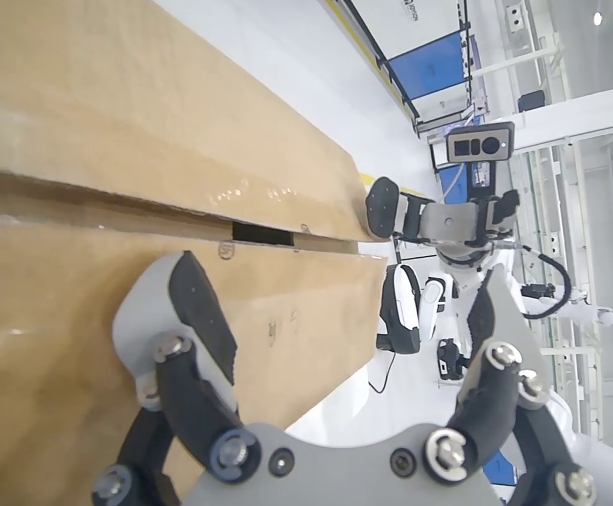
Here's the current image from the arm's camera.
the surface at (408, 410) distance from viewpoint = 2856 millimetres
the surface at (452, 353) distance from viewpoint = 4347 millimetres
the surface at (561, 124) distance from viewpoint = 5050 millimetres
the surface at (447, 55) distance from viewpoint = 3534 millimetres
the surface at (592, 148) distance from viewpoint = 5867 millimetres
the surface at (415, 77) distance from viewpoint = 4084 millimetres
